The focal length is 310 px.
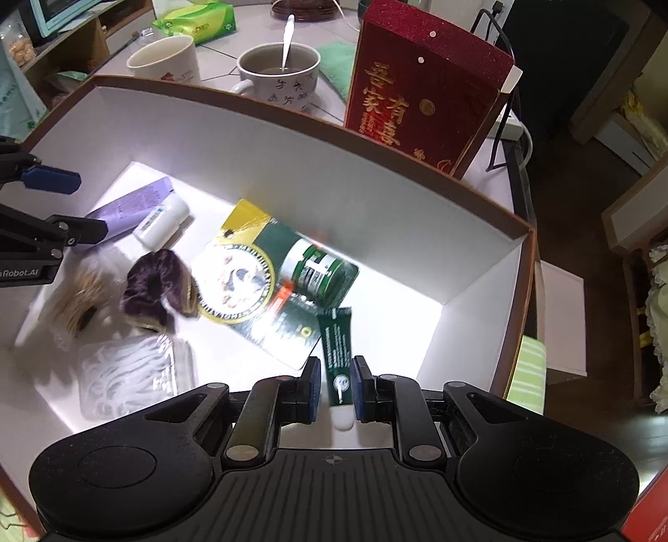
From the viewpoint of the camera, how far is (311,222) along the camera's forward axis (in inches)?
8.69

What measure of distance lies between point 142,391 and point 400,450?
179mm

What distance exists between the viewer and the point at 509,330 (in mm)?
115

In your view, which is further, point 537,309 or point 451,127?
point 537,309

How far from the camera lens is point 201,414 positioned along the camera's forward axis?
70 millimetres

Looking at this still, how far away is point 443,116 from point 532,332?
198 millimetres

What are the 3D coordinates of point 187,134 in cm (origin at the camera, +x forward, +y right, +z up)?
(18.7, -10.5, 11.1)

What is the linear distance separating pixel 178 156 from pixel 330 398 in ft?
0.72

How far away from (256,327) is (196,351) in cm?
4.9

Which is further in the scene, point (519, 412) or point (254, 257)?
point (254, 257)

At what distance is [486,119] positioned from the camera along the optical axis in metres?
0.15

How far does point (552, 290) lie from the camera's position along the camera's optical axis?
75.1 cm

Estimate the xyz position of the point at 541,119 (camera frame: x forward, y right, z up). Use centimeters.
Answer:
(61.1, 56.5, 45.9)

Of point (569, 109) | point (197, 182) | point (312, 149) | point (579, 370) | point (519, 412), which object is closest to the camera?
point (519, 412)

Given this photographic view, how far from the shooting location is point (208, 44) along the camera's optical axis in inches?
14.95

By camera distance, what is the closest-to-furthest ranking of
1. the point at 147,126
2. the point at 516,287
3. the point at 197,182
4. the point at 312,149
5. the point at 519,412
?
the point at 519,412 < the point at 516,287 < the point at 312,149 < the point at 147,126 < the point at 197,182

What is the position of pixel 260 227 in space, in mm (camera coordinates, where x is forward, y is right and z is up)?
(237, -57, 48)

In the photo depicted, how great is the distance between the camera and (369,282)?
234 millimetres

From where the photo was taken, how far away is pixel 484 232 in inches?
5.71

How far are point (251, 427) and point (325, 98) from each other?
1.203 feet

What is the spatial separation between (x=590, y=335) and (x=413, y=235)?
58.69 inches

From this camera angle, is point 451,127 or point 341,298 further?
point 341,298

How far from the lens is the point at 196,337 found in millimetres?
208
